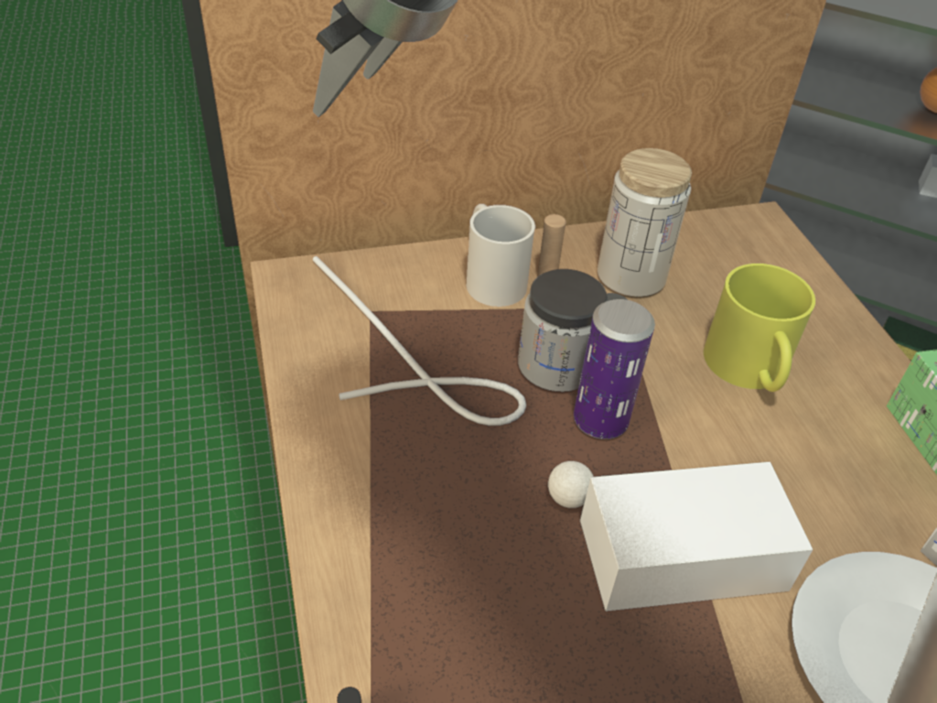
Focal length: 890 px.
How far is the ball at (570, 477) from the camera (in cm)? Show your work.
True span ≈ 3.7 cm
Edge pixels: (562, 504), (575, 462)
Span in pixels = sqrt((575 - 562)^2 + (504 - 462)^2) = 44 px
Depth = focal length * true span / span in pixels = 890 * 3.7 / 44 = 74.8 cm
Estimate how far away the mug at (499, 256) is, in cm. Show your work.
True span ≈ 10.8 cm
Edge pixels: (495, 306), (504, 205)
Span in pixels = sqrt((504 - 495)^2 + (306 - 205)^2) = 101 px
Depth = focal length * true span / span in pixels = 890 * 10.8 / 101 = 95.2 cm
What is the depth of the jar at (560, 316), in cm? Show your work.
True span ≈ 11.8 cm
Edge pixels: (538, 386), (576, 270)
Span in pixels = sqrt((576 - 538)^2 + (386 - 270)^2) = 122 px
Depth = focal length * true span / span in pixels = 890 * 11.8 / 122 = 86.1 cm
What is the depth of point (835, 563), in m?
0.736
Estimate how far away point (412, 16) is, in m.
0.432
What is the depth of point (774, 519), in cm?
70.6
